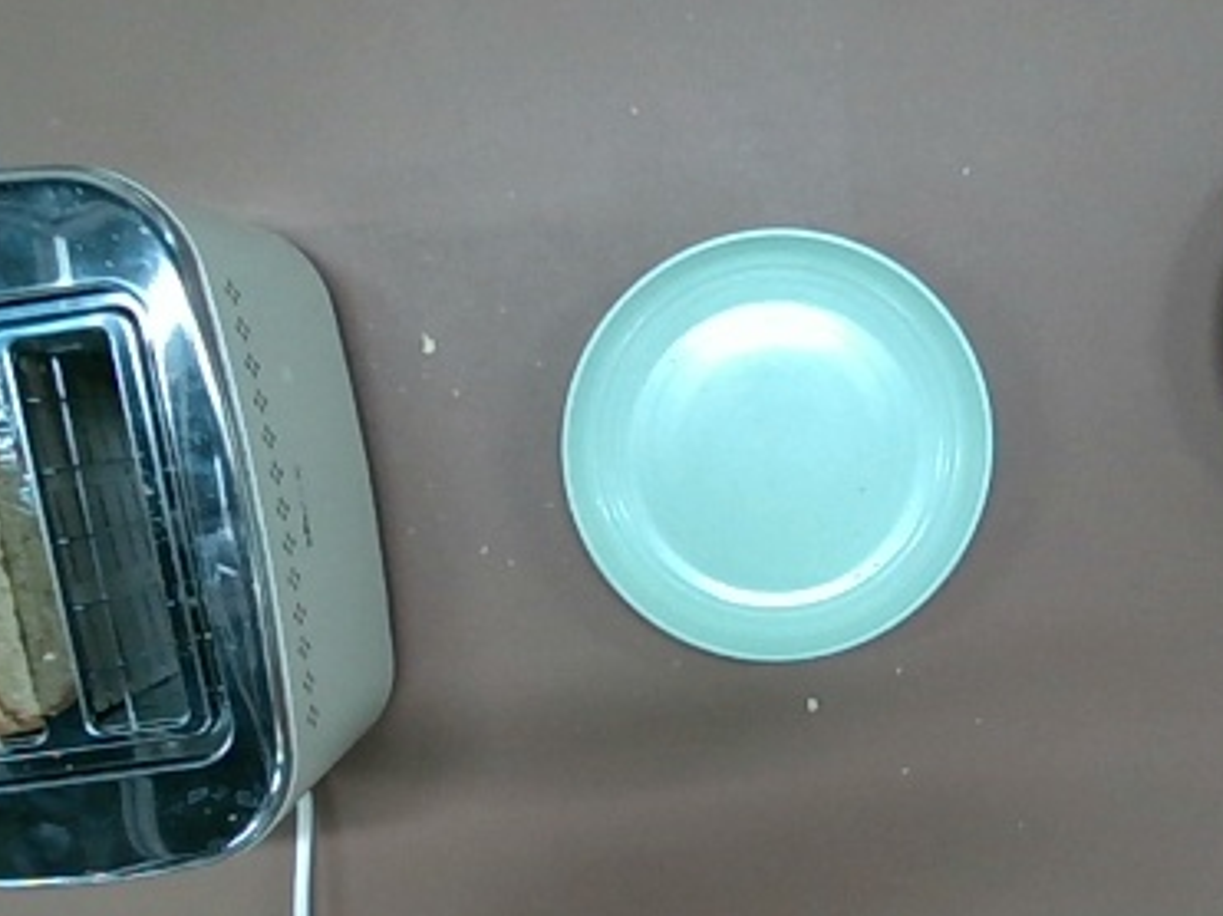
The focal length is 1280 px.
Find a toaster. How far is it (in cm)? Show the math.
Location: (140, 347)
Edge pixels: (17, 169), (166, 868)
Size in pixels = sqrt((166 - 17)^2 + (868 - 169)^2) = 715 px
True size ≈ 24.4 cm
Depth = focal length * true size / size in pixels = 1280 * 24.4 / 715 = 43.7 cm
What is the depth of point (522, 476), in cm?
61.8
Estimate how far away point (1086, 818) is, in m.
0.648
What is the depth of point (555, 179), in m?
0.594
